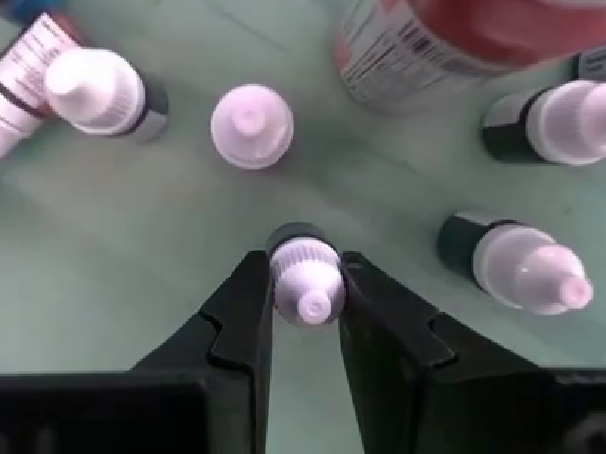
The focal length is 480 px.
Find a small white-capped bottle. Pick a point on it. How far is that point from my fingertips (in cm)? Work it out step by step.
Where the fingertips would meet: pixel (306, 272), depth: about 10.9 cm
Small white-capped bottle: pixel (574, 123), depth: about 9.7 cm
Ahead = object depth - fingertip depth = 9.7 - 10.9 = -1.2 cm
Right of the fingertips: about 5.4 cm
Down from the fingertips: about -3.2 cm
Distance = sqrt(ahead^2 + right^2 + down^2) = sqrt((-1.2)^2 + 5.4^2 + (-3.2)^2) = 6.4 cm
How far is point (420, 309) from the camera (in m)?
0.075
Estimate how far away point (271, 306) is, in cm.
8.3
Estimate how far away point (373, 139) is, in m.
0.136
